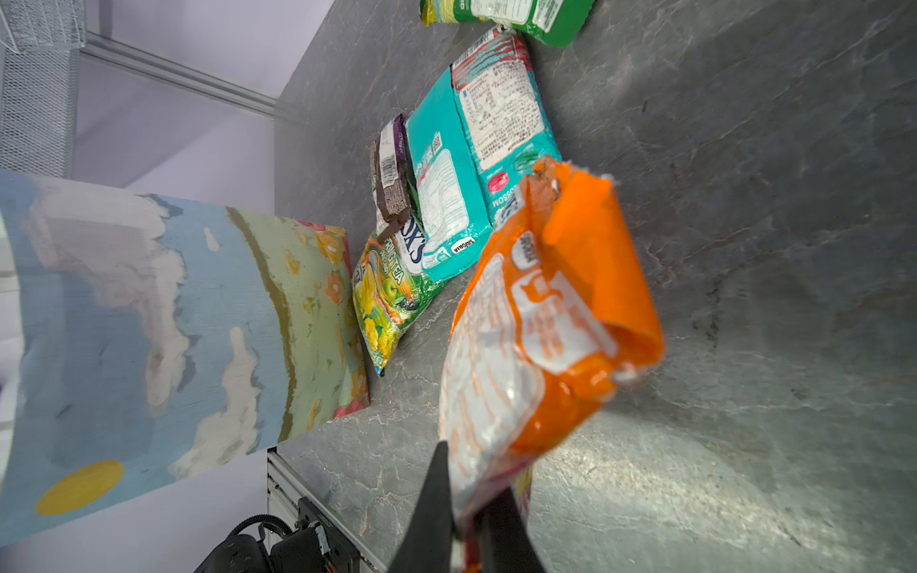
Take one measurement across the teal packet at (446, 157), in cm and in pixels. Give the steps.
True size ≈ 14.3 cm
Endpoints: (438, 79), (459, 273)
Apparent size = √((459 − 438)² + (273 − 79)²) = 195 px
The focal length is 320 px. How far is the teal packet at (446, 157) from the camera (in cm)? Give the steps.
Depth = focal length × true size ÷ apparent size = 320 × 14.3 ÷ 195 = 23.5 cm
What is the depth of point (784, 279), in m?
0.14
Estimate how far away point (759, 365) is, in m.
0.14
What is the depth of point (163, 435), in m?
0.19
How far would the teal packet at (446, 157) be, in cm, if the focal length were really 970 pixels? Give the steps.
Depth = focal length × true size ÷ apparent size = 970 × 14.3 ÷ 195 = 71.1 cm
